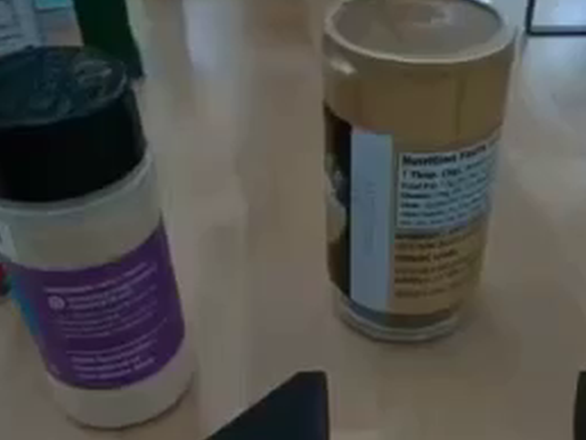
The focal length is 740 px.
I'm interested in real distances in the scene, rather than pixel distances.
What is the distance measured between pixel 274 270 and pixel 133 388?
9.4cm

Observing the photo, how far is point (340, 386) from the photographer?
25.6 centimetres

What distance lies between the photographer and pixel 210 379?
0.262 m

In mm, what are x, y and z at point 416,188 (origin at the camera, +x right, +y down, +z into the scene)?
(39, -10, 228)

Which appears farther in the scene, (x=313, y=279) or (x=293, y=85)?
(x=293, y=85)

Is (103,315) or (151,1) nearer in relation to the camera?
(103,315)

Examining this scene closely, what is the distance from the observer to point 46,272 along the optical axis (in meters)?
0.203

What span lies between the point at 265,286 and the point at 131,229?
10.8cm

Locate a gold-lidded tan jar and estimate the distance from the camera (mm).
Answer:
[413, 158], 222 mm

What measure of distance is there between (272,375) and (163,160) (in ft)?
0.499

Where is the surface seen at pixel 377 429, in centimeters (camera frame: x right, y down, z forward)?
(2.8, 7.0, 24.0)

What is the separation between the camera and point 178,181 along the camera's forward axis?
36.3 cm

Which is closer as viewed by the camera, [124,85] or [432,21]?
[124,85]

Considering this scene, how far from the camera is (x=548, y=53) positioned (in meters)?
0.463

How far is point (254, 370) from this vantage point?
0.869 feet

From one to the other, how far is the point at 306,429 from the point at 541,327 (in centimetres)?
21.2

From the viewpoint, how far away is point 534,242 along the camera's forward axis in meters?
0.314

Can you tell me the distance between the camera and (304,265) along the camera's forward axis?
0.310m
